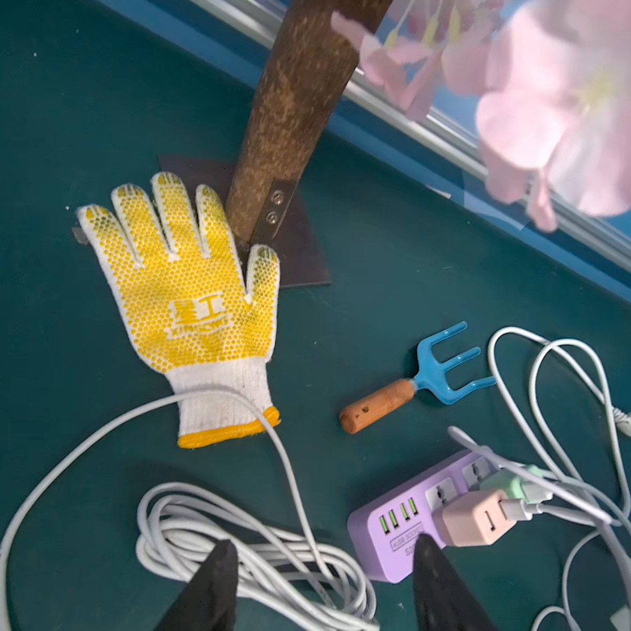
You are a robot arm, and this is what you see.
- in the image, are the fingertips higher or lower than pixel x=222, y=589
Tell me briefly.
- In the image, the fingertips appear higher than pixel x=222, y=589.
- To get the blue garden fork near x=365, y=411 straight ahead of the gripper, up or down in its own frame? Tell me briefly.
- It's down in the gripper's frame.
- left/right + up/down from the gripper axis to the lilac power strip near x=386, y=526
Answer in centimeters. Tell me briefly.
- It's 5 centimeters right and 15 centimeters down.
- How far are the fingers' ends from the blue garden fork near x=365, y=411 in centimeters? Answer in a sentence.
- From the fingertips, the distance to the blue garden fork comes to 21 centimeters.
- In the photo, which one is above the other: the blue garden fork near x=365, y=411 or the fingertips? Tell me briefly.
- The blue garden fork near x=365, y=411 appears above the fingertips in the photo.
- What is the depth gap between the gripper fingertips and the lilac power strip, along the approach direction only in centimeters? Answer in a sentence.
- Ignoring sideways offset, the lilac power strip is ahead of the fingertips along the gripper's axis by 12 centimeters.
